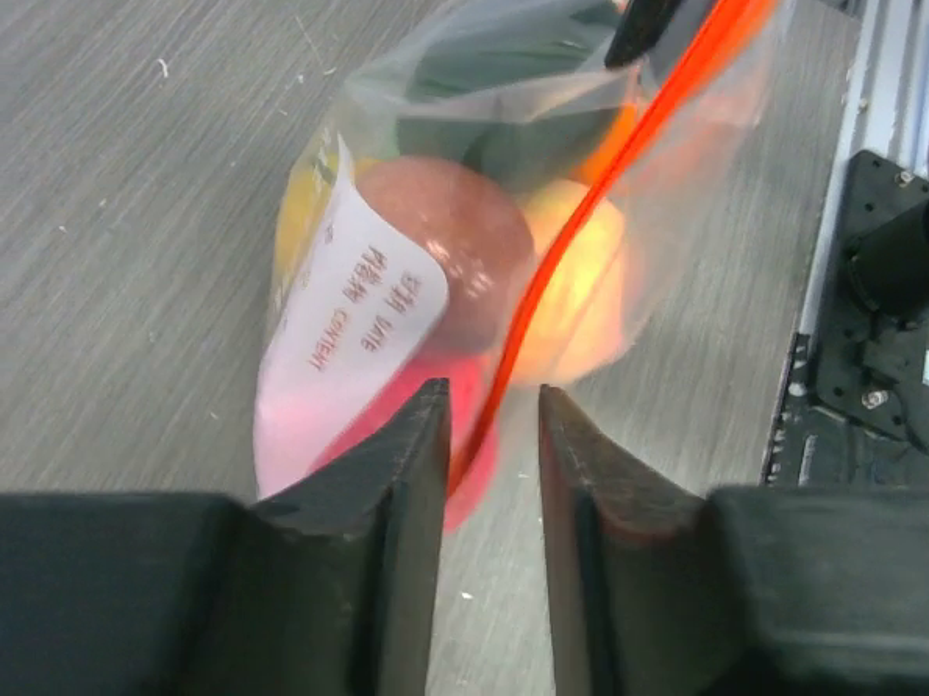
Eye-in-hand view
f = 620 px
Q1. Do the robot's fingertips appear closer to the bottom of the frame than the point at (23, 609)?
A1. no

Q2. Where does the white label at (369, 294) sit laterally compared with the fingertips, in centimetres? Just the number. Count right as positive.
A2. -3.2

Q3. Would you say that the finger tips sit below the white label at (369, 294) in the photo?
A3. yes

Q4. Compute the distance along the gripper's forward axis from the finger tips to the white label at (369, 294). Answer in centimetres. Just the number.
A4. 2.7

